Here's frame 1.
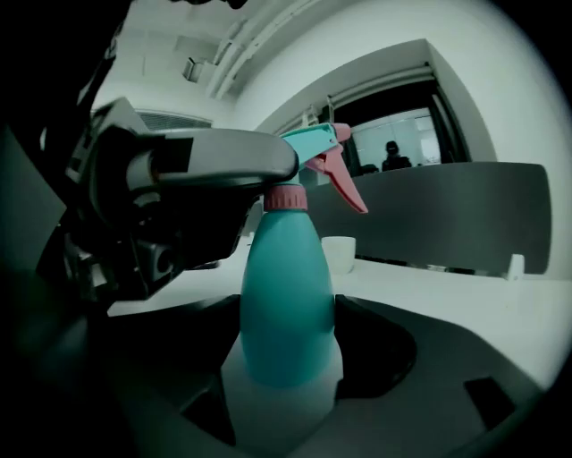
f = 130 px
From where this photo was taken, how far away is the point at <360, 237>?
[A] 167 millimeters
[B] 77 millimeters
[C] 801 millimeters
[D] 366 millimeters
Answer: D
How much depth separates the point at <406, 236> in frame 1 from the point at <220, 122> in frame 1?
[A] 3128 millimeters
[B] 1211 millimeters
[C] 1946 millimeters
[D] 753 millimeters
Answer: B
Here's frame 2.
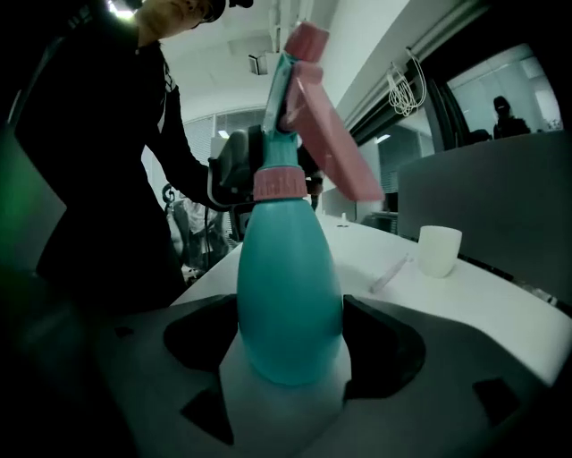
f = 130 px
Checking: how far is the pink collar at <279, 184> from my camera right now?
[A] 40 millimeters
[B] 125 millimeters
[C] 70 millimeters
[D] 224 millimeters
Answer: C
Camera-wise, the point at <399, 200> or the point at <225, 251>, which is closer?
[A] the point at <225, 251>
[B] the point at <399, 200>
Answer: B
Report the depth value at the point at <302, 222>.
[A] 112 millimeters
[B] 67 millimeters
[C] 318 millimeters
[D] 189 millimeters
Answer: B
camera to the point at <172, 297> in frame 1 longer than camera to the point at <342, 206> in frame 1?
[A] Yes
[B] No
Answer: B
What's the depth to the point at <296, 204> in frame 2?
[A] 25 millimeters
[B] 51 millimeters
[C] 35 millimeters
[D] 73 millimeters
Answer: D
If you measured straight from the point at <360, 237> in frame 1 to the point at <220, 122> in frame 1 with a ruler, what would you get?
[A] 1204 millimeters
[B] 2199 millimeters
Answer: B
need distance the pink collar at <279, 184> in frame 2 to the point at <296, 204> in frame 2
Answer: 15 millimeters.
